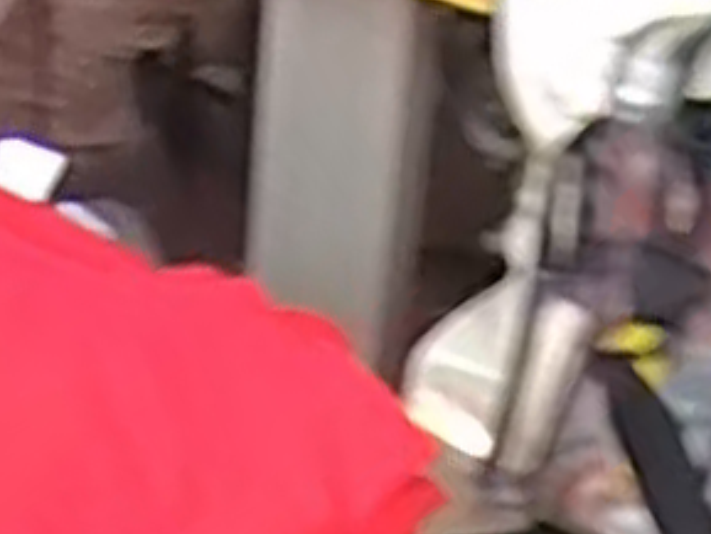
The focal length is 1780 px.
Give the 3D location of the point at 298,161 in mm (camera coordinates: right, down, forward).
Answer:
(-40, -74, 1244)

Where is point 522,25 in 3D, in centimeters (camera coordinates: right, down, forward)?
(6.8, -9.9, 73.4)

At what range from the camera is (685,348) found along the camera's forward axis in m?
0.628

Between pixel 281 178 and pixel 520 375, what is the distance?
24.16 inches

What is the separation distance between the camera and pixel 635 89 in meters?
0.615

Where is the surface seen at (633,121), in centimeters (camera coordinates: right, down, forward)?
(9.6, -5.1, 62.6)

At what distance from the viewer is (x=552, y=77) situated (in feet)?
2.386

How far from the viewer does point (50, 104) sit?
1501mm

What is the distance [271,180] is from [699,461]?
0.669 meters

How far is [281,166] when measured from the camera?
4.107ft

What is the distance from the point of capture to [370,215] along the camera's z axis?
1255mm

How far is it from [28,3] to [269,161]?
25.9 cm

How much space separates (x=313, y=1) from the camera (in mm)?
1136

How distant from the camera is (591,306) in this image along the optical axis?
0.655 metres

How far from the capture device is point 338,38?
1.147 m
